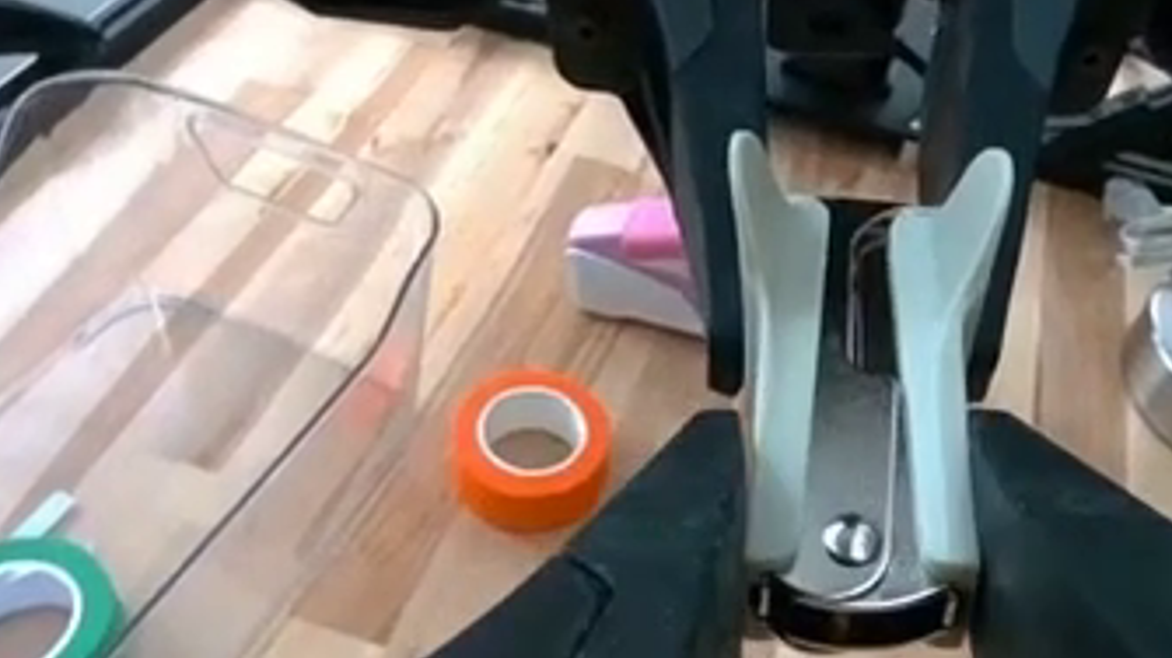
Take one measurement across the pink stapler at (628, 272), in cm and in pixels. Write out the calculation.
Physical size ~ 5.2 cm
Opposite edges: (615, 205), (638, 319)
Size in pixels = sqrt((638 - 615)**2 + (319 - 205)**2) = 116 px
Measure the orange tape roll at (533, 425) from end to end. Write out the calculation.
Physical size ~ 6.3 cm
Opposite edges: (531, 372), (531, 530)
Size in pixels = 530 - 372 = 158 px
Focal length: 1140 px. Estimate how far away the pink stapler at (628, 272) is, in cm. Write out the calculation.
Distance = focal length * physical size / size in pixels = 1140 * 5.2 / 116 = 51.1 cm
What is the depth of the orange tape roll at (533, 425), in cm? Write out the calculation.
Distance = focal length * physical size / size in pixels = 1140 * 6.3 / 158 = 45.5 cm
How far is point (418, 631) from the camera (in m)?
0.40
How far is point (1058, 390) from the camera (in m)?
0.54
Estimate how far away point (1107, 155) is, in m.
0.64
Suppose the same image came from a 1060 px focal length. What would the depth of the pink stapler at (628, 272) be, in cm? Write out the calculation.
Distance = focal length * physical size / size in pixels = 1060 * 5.2 / 116 = 47.5 cm
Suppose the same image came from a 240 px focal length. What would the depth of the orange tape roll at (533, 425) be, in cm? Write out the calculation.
Distance = focal length * physical size / size in pixels = 240 * 6.3 / 158 = 9.6 cm
